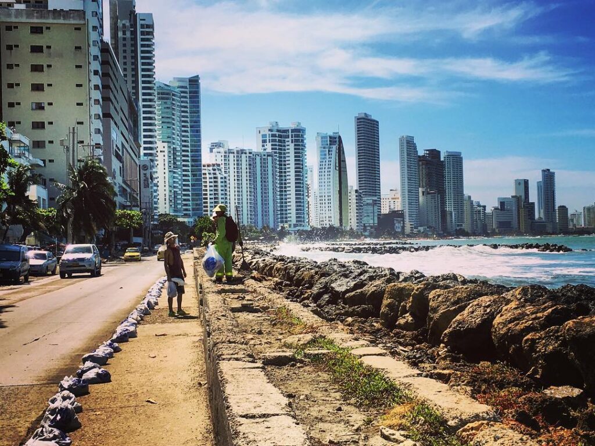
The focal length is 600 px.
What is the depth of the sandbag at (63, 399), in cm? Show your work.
Edges: (48, 399), (82, 409)
True size ≈ 32.1 cm
Size in pixels = √((82 - 48)² + (409 - 399)²) = 35 px
Depth = focal length × true size / size in pixels = 600 × 32.1 / 35 = 550.3 cm
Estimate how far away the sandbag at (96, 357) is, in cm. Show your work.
Edges: (82, 356), (108, 360)
True size ≈ 32.1 cm
Size in pixels = √((108 - 82)² + (360 - 356)²) = 26 px
Depth = focal length × true size / size in pixels = 600 × 32.1 / 26 = 740.8 cm
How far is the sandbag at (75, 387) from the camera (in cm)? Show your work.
Edges: (59, 383), (89, 392)
True size ≈ 32.1 cm
Size in pixels = √((89 - 59)² + (392 - 383)²) = 31 px
Depth = focal length × true size / size in pixels = 600 × 32.1 / 31 = 621.3 cm
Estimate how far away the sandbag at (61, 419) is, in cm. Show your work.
Edges: (42, 422), (80, 422)
True size ≈ 32.0 cm
Size in pixels = 80 - 42 = 38 px
Depth = focal length × true size / size in pixels = 600 × 32.0 / 38 = 505.3 cm
